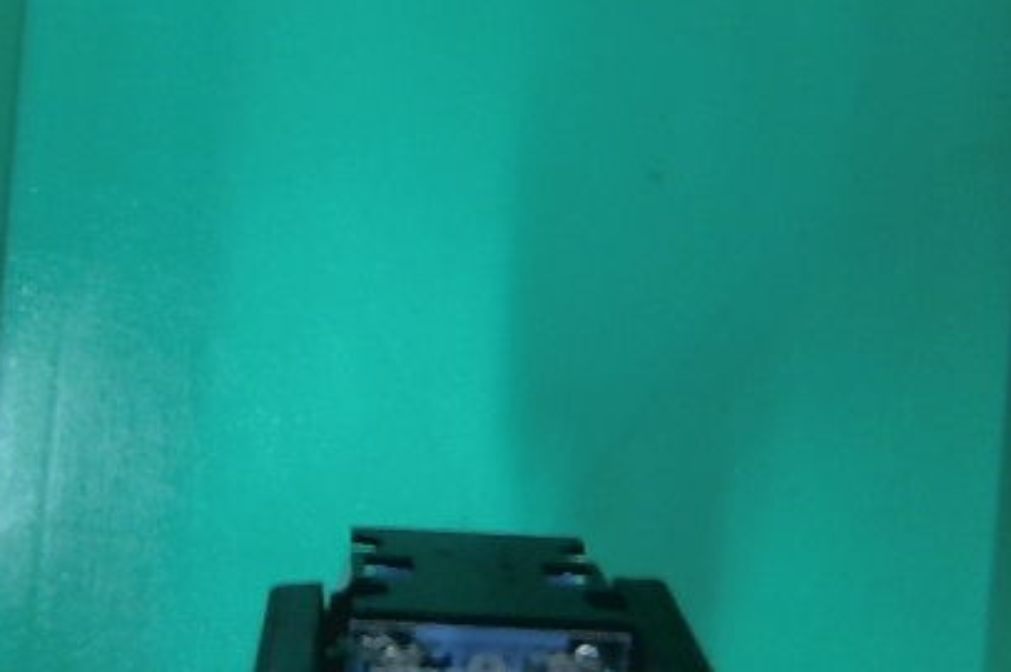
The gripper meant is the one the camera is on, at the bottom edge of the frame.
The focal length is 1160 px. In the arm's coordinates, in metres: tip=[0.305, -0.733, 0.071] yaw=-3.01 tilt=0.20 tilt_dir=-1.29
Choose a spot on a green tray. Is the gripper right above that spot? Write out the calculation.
Green tray: pixel (506, 90)
Spot straight below the gripper: (466, 650)
Offset right in the picture ≈ 0.013 m
Offset up in the picture ≈ 0.091 m
Picture right, in the arm's axes = (cos(yaw), sin(yaw)) = (cos(-3.01), sin(-3.01)) = (-0.991, -0.131)
Picture up, in the arm's axes = (-sin(yaw), cos(yaw)) = (0.131, -0.991)
Move = offset right × picture right + offset up × picture up = 0.013 × (-0.991, -0.131) + 0.091 × (0.131, -0.991) = (-0.001, -0.092) m
Target = tip + move = (0.305, -0.733) + (-0.001, -0.092) = (0.304, -0.825) m
Length of the move = √((-0.001)² + (-0.092)²) = 0.092 m
Lined up (within 0.02 m)? 0.092 ≥ 0.02, so no
